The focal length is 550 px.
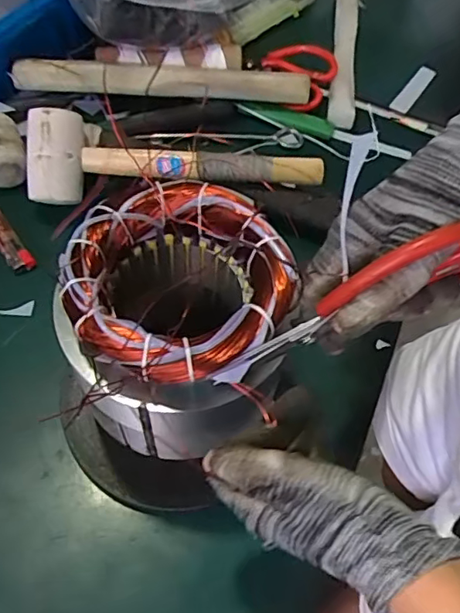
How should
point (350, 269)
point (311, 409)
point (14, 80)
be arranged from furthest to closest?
point (14, 80) → point (311, 409) → point (350, 269)

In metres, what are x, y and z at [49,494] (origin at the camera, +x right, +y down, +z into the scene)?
(-0.142, 0.148, 0.429)

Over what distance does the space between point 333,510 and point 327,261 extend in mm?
128

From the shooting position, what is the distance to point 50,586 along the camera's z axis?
0.397 meters

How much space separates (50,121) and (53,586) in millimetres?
405

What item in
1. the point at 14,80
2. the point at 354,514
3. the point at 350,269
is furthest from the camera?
the point at 14,80

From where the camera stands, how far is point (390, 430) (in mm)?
553

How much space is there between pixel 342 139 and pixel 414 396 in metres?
0.315

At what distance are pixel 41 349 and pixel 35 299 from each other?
53 millimetres

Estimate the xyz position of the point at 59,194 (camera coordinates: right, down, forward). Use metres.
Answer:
(-0.167, -0.109, 0.544)

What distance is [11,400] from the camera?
0.468 metres

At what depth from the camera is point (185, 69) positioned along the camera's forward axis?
2.051ft

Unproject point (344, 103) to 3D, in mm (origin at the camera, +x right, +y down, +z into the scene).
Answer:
(141, -248, 680)

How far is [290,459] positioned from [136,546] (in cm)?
20.8

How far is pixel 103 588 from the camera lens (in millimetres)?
402

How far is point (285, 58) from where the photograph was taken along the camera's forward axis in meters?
0.706

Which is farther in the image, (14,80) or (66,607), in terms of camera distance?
(14,80)

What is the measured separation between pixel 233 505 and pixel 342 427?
21.5 cm

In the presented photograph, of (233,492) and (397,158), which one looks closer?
(233,492)

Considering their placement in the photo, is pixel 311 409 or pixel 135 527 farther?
pixel 135 527

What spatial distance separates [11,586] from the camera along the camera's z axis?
39.3 centimetres

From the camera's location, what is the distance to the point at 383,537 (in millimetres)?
240

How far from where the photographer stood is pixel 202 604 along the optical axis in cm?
40.3
